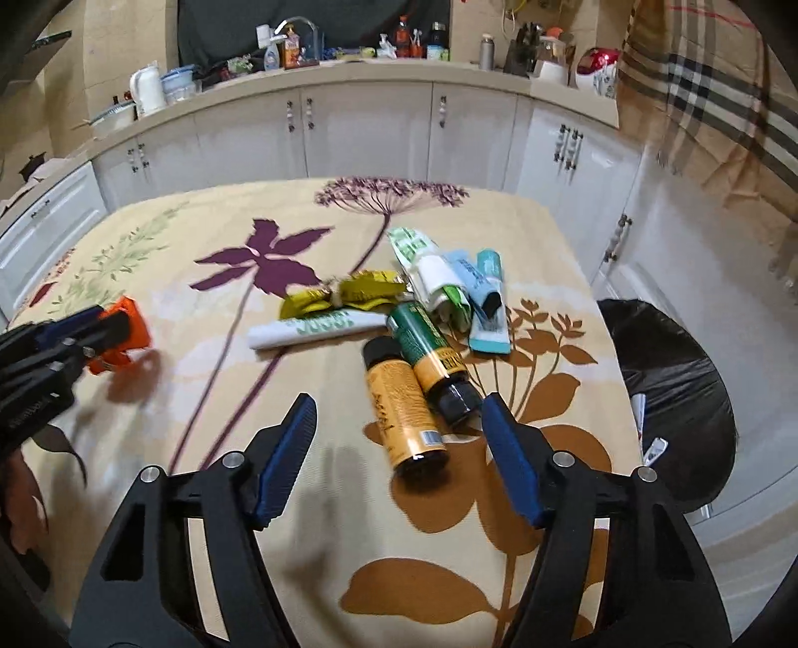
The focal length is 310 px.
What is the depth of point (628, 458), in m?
0.120
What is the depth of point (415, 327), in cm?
15.5
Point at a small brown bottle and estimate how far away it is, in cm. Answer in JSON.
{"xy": [411, 437], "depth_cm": 11.6}
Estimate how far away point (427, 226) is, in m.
0.270
